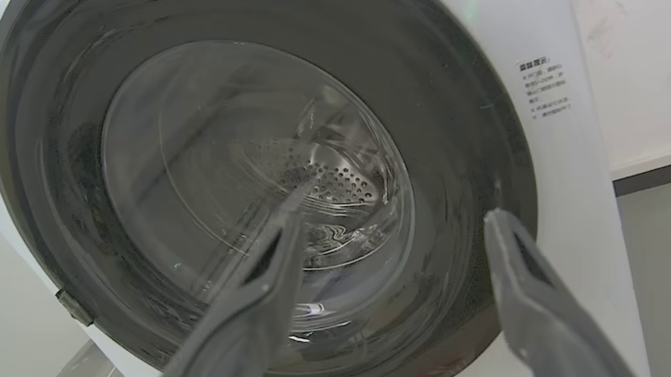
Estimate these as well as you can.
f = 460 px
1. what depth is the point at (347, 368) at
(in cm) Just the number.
48.9
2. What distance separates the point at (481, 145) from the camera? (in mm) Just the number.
331
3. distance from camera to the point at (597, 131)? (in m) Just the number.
0.347
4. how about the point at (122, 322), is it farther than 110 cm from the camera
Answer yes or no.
No.
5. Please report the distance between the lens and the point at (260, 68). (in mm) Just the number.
417
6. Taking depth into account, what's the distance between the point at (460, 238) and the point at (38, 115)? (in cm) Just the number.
39.0
